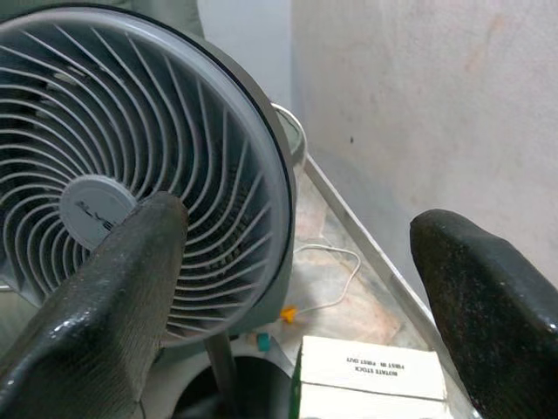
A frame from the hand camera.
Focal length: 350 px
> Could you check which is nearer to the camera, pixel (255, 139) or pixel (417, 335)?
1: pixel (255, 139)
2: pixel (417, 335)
1
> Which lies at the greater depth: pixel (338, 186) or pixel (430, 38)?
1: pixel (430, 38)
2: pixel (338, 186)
2
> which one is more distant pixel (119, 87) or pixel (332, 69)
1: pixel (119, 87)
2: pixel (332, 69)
2
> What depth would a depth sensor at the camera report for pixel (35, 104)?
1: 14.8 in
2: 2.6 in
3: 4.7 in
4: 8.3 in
4
